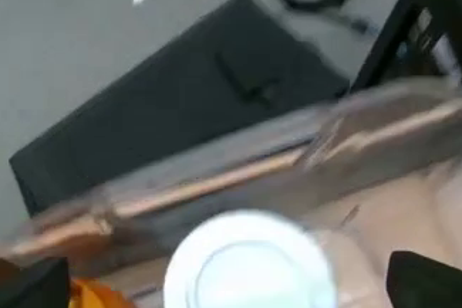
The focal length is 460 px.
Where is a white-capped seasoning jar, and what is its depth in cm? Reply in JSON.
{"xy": [250, 300], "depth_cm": 12.1}
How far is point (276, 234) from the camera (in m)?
0.124
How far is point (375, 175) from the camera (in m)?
0.235
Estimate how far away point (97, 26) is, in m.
1.312
